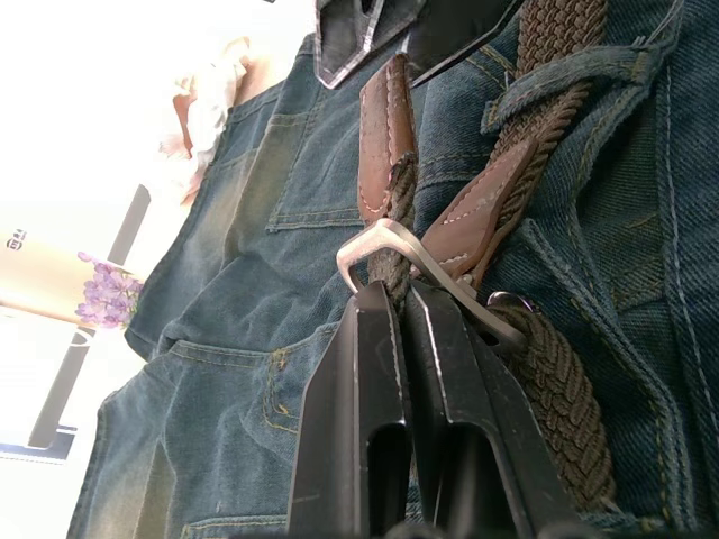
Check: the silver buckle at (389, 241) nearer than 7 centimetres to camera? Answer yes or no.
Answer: no
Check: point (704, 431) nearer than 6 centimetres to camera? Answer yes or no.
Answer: no
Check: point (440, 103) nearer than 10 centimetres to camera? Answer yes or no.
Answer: no
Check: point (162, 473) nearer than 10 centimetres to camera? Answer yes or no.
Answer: no
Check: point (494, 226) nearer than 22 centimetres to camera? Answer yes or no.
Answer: yes
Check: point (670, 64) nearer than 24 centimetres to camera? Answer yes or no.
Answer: yes
